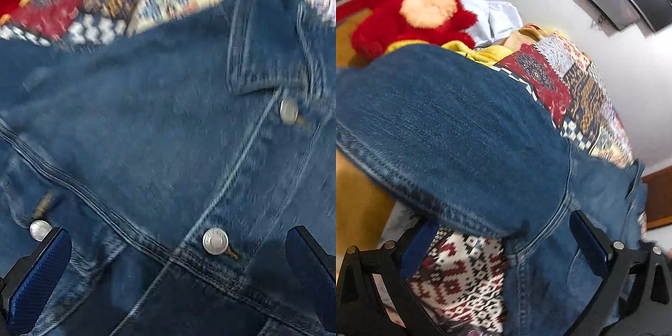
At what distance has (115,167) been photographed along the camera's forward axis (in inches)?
6.88

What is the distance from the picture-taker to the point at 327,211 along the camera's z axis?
145mm

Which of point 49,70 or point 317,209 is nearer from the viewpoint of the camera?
point 317,209

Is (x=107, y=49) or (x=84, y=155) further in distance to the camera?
(x=107, y=49)

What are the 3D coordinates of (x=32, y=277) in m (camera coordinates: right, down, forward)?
(-0.051, 0.042, 0.080)

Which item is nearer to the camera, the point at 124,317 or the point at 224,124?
the point at 124,317

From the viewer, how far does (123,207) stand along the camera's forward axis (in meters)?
0.17

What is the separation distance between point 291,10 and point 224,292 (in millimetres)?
206

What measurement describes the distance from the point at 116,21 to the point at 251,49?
18.1 cm

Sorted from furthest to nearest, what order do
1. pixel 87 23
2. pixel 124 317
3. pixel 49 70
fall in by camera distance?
pixel 87 23 > pixel 49 70 > pixel 124 317

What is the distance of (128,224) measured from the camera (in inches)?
6.31

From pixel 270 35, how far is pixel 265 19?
13 mm

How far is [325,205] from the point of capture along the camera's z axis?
0.15 metres

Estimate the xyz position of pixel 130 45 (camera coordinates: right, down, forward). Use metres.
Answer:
(-0.033, -0.106, 0.203)

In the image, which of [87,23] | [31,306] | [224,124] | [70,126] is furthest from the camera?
[87,23]

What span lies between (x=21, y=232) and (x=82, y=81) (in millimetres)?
140

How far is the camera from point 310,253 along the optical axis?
0.09m

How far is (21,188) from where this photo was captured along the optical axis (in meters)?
0.19

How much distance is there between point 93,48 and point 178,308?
0.807 feet

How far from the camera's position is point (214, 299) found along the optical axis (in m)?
0.14

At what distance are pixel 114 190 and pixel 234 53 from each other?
12.6cm

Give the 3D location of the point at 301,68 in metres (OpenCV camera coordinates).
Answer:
(0.097, -0.071, 0.157)

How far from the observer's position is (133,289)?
14.7 centimetres
